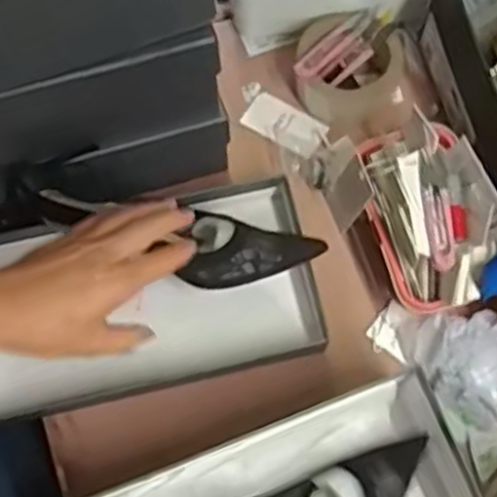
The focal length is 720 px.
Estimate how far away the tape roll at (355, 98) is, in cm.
70.8
